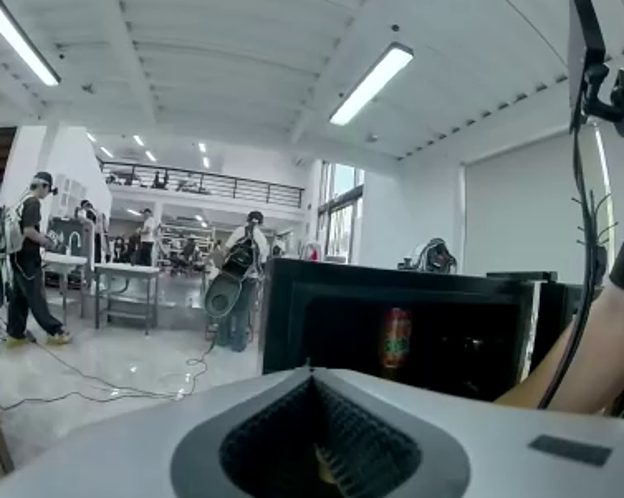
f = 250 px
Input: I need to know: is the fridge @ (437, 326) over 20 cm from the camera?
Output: Yes
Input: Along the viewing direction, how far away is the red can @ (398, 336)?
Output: About 42.8 cm
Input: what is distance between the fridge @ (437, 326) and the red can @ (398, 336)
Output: About 7.3 cm
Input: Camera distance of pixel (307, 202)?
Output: About 468.1 cm
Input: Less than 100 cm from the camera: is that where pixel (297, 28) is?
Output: No
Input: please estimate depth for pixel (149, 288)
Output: About 245.7 cm
